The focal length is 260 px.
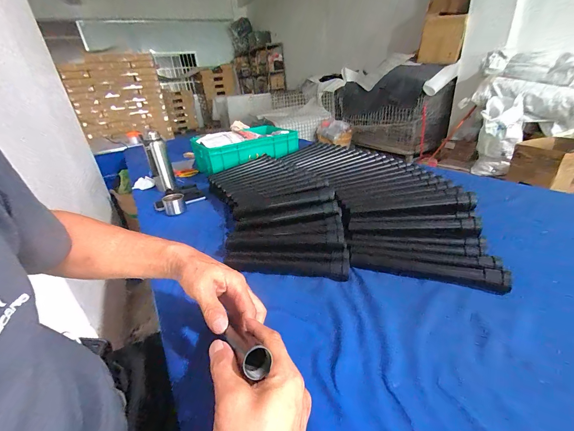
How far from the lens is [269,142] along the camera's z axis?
1.052 metres

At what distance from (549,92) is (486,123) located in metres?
0.402

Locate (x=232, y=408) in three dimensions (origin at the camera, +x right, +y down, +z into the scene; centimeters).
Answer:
(-4.0, 14.0, 19.1)

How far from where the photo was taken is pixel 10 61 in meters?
1.031

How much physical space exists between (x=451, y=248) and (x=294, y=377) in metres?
0.420

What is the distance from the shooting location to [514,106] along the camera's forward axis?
205.0cm

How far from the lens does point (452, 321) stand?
37.8cm

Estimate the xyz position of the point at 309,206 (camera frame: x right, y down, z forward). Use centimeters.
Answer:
(5.2, -2.1, 61.4)

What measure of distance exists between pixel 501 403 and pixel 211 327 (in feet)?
1.080

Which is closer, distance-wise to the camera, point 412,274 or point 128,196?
point 412,274

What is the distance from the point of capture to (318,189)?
0.665 meters

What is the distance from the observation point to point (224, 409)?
7.53 inches

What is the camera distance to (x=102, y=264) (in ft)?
1.188

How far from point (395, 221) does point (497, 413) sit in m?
0.346

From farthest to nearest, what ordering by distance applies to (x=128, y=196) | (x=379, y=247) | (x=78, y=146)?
(x=128, y=196) > (x=78, y=146) > (x=379, y=247)

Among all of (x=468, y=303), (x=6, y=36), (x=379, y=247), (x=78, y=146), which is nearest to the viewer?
(x=468, y=303)

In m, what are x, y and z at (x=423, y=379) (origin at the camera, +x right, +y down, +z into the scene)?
(0.162, 0.195, 0.312)

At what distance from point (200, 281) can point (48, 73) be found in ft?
5.013

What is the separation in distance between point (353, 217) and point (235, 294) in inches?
13.79

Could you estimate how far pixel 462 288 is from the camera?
0.425 meters

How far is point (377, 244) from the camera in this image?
53.4cm

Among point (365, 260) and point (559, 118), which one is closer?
point (365, 260)

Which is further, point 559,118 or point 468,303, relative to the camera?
point 559,118
